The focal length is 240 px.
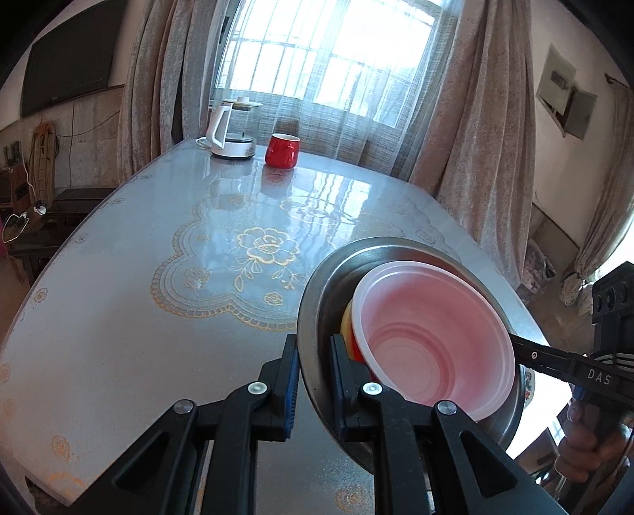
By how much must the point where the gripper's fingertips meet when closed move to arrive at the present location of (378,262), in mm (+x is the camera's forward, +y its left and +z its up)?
(43, -47, 45)

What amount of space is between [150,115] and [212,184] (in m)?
0.824

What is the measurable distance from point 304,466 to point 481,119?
126.8 centimetres

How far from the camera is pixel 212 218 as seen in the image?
362 mm

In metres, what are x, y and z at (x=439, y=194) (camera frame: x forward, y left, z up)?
(1.050, -0.620, 0.410)

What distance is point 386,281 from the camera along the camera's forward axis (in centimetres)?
15.2

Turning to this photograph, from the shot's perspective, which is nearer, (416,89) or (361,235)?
(361,235)

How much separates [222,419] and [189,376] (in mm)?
150

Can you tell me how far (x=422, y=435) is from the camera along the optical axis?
6.2cm

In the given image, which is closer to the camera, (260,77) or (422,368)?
(422,368)

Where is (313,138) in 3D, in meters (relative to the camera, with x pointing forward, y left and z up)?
(1.010, 0.008, 0.651)

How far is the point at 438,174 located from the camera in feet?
3.307

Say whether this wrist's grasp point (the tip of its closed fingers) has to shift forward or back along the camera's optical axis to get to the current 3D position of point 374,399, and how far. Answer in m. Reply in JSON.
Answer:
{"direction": "back", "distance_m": 0.060}

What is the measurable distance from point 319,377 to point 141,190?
0.498 metres

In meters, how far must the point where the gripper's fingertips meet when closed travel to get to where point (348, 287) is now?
0.043

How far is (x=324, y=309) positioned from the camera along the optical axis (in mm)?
136

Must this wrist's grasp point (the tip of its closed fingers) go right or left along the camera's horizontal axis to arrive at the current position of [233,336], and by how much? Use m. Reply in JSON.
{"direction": "left", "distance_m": 0.079}

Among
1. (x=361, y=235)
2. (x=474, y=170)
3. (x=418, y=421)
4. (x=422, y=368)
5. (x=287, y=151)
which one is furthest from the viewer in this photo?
(x=474, y=170)

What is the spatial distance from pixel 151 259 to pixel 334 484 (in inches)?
12.50

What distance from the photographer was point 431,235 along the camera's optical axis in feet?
1.844

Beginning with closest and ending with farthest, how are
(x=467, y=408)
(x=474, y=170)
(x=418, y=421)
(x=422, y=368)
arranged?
(x=418, y=421) → (x=467, y=408) → (x=422, y=368) → (x=474, y=170)

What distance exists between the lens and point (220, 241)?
32.5 centimetres

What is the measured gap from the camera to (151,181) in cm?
40.9

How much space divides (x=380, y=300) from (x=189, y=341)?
175 mm

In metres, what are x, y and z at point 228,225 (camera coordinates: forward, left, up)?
(0.357, 0.135, 0.080)

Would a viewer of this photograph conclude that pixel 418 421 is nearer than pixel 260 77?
Yes

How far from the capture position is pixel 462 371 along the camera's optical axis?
144 mm
